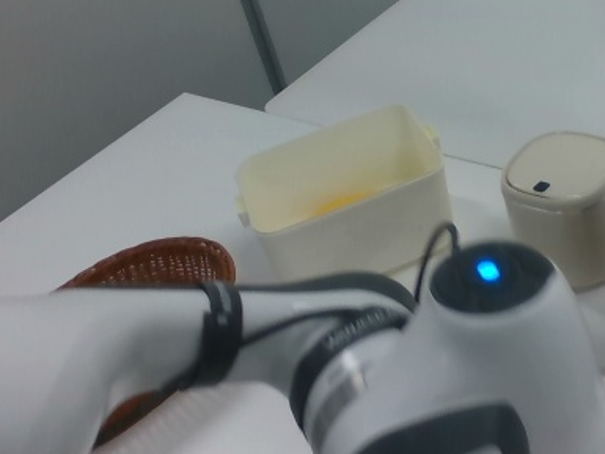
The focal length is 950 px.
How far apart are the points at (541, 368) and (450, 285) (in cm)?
6.7
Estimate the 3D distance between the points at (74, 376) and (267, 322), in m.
0.16
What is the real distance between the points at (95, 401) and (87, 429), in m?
0.01
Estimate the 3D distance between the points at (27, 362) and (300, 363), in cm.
19.1
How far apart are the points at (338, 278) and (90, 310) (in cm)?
17.7
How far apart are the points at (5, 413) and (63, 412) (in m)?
0.03
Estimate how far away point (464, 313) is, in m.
0.51
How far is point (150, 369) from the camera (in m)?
0.55
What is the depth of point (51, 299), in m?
0.49
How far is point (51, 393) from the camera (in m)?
0.43
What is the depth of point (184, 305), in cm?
55.6
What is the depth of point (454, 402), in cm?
51.7
